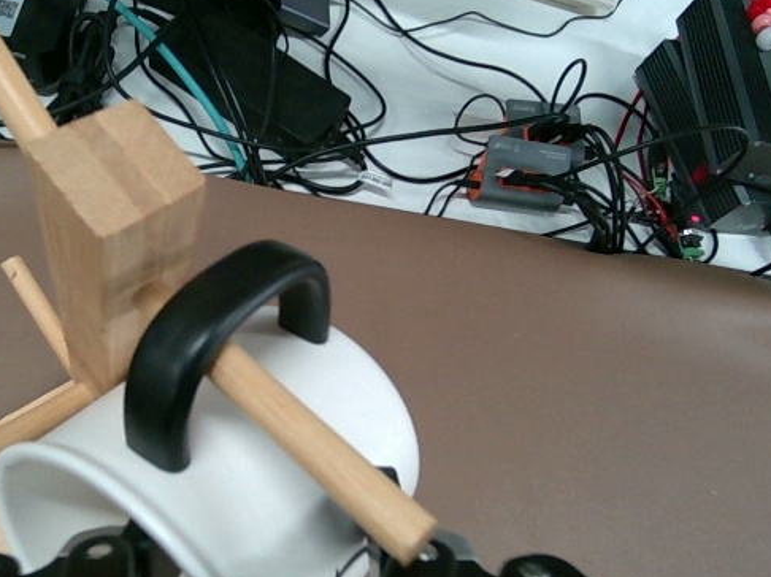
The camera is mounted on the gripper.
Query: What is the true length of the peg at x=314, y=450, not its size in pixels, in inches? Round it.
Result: 2 inches
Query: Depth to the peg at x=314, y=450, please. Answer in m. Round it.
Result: 0.11 meters
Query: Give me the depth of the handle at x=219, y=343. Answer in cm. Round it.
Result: 12 centimeters
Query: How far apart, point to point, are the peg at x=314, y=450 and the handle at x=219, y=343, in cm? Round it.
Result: 3 centimeters
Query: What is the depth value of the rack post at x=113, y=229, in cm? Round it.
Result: 11 centimeters
